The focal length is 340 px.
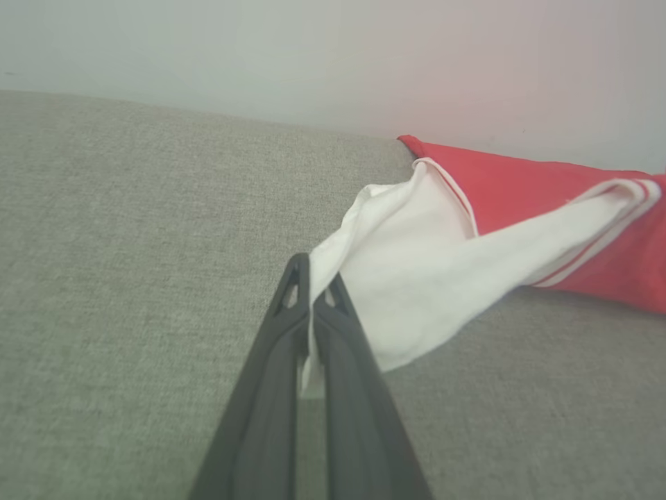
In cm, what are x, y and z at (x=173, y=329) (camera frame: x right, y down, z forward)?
(-6.4, 3.2, 13.4)

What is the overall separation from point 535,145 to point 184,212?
0.512m

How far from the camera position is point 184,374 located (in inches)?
4.85

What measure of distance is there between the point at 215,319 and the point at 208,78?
370mm

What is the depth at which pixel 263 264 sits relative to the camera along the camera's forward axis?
0.165 meters

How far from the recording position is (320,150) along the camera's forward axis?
25.7 cm

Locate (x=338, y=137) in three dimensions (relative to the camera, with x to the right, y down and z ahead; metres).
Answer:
(0.004, -0.094, 0.280)

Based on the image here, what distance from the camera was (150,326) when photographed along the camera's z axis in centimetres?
13.3

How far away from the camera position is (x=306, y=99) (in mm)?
428

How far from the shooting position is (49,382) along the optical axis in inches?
4.42

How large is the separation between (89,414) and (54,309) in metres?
0.048

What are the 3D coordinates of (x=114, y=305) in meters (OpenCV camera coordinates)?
(-0.090, 0.023, 0.136)

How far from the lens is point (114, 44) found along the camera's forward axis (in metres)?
0.366

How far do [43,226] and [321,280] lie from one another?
15.3 centimetres

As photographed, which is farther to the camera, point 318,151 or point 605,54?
point 605,54

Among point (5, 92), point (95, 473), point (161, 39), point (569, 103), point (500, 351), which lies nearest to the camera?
point (95, 473)

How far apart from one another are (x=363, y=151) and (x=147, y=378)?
21.3 cm

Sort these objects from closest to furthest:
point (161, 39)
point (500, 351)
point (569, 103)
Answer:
point (500, 351) → point (161, 39) → point (569, 103)

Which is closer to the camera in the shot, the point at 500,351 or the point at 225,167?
the point at 500,351

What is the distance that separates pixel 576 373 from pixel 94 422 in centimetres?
19.8

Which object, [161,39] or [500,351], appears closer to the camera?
[500,351]

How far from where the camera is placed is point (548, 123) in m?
0.471

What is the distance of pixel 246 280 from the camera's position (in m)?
0.156
